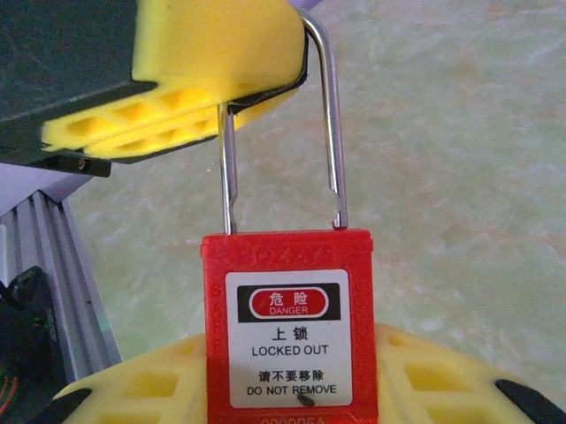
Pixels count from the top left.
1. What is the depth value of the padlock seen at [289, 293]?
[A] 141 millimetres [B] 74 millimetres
B
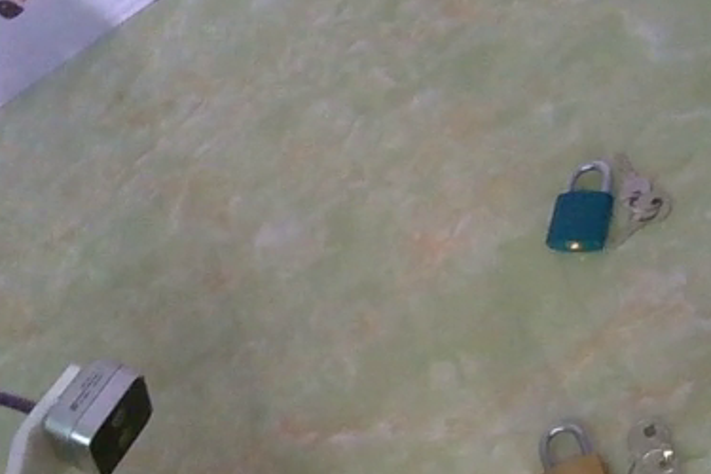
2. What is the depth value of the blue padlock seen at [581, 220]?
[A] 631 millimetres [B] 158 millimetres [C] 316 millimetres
C
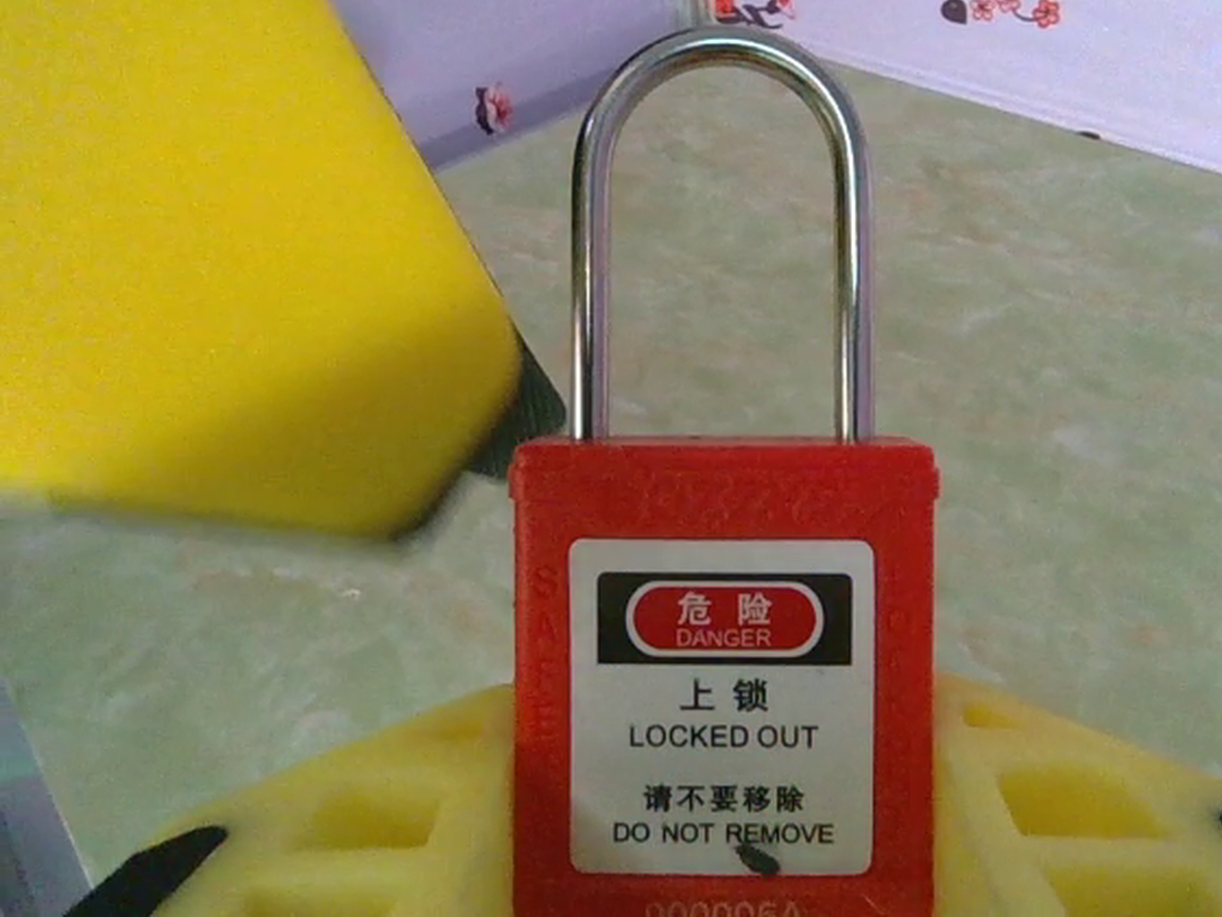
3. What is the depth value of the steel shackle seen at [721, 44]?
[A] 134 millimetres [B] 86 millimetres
B
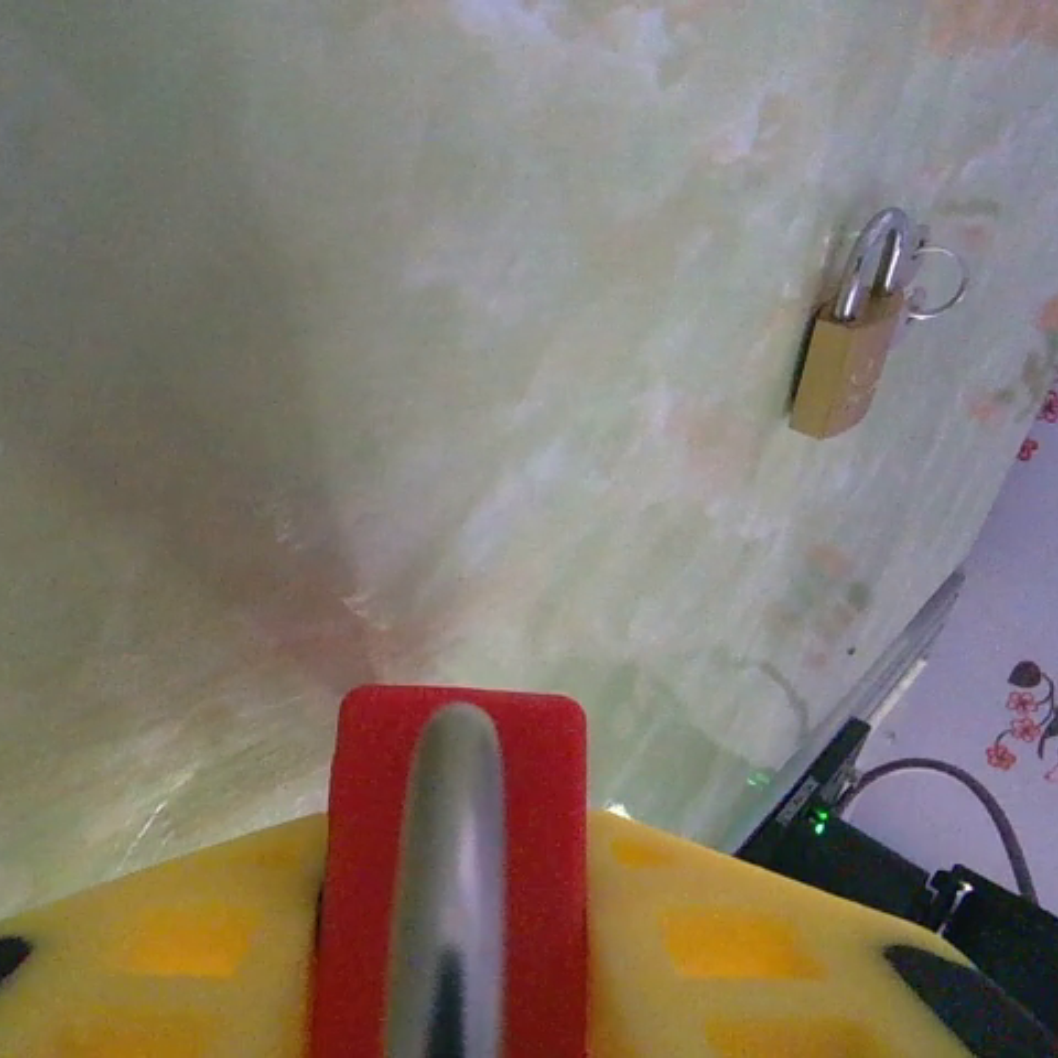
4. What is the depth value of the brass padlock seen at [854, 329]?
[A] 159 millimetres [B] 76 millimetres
A
